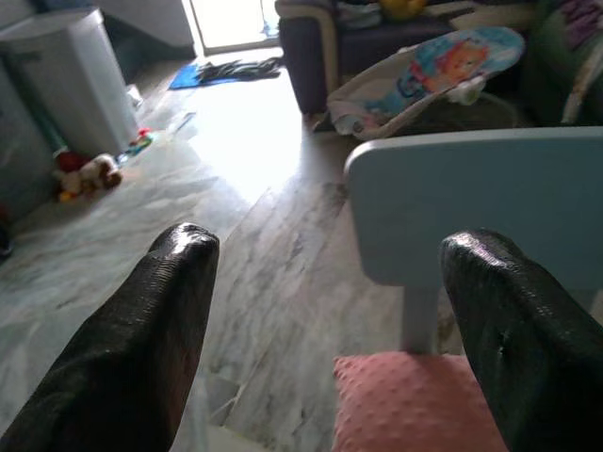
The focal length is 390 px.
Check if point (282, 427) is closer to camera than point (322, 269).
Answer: Yes
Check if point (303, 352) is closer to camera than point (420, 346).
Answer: No
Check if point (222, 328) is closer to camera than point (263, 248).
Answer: Yes
